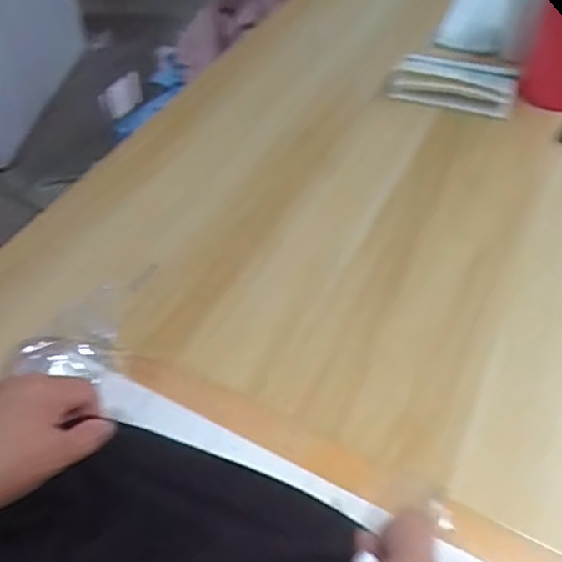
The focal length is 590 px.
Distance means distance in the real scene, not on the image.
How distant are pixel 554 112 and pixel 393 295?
336mm

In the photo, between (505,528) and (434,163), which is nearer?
(505,528)

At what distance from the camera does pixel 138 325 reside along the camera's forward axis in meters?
0.48

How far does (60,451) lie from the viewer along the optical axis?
36.0 cm

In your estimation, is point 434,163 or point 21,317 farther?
point 434,163

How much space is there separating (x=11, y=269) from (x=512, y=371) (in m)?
0.44

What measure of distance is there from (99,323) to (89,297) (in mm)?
31

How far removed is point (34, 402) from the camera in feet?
1.16

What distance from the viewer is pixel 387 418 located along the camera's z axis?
16.81 inches

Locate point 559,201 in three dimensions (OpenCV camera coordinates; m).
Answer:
(0.273, -0.078, 0.576)

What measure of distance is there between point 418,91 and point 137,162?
335 millimetres

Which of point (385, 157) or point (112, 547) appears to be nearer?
point (112, 547)

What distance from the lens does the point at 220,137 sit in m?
0.64

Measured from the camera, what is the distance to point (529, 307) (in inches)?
19.13

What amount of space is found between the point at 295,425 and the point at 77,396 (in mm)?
152

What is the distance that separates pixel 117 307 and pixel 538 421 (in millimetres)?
342

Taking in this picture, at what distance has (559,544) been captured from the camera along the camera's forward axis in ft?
1.20

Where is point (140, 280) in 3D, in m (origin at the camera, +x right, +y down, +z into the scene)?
(-0.124, 0.000, 0.518)

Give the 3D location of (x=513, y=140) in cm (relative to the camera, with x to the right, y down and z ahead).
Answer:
(25.5, -15.4, 64.4)

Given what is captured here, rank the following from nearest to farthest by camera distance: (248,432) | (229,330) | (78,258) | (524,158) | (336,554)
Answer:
1. (336,554)
2. (248,432)
3. (229,330)
4. (78,258)
5. (524,158)

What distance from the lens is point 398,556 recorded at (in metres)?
0.30

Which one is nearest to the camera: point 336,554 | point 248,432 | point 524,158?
point 336,554

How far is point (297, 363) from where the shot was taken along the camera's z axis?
1.503 feet
